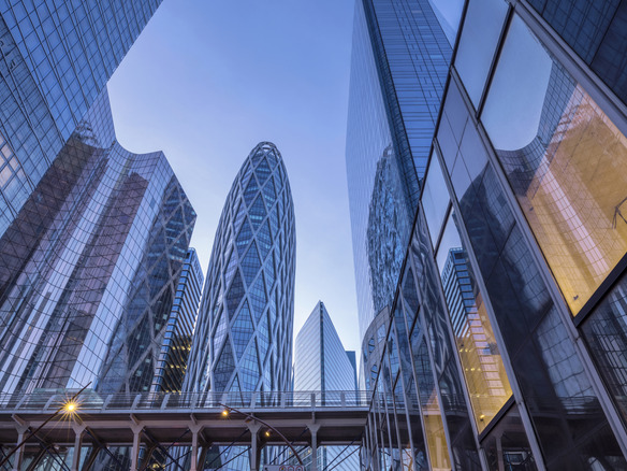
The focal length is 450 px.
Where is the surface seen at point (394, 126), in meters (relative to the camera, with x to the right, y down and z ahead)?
(9.53, -12.85, 53.48)

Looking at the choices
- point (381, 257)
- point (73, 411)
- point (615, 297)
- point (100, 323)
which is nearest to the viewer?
point (615, 297)

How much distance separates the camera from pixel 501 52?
709 centimetres

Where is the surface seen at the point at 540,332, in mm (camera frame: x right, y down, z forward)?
(2923, 1252, 5911)

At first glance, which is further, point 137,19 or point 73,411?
point 137,19

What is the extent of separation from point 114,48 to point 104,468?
60.0 metres

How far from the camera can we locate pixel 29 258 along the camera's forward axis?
76383mm

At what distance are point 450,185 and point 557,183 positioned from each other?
4.30m

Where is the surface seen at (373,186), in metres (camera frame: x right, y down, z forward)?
(8.75, -7.20, 66.77)

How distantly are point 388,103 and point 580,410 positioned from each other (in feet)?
186

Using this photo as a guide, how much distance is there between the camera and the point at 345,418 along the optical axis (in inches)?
1266

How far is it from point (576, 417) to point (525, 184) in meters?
2.94

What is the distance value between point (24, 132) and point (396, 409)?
4663cm

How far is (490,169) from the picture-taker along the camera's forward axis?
7465 millimetres

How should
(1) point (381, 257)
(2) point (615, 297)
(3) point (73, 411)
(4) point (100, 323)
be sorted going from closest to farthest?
(2) point (615, 297) → (3) point (73, 411) → (1) point (381, 257) → (4) point (100, 323)

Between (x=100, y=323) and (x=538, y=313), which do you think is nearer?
(x=538, y=313)

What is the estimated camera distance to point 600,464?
4.72 metres

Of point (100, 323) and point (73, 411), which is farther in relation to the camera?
point (100, 323)

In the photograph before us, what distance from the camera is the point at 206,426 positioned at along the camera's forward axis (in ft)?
104

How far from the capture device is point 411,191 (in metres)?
42.6

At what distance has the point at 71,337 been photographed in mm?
70795

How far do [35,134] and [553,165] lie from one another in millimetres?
53745

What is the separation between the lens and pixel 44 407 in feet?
104
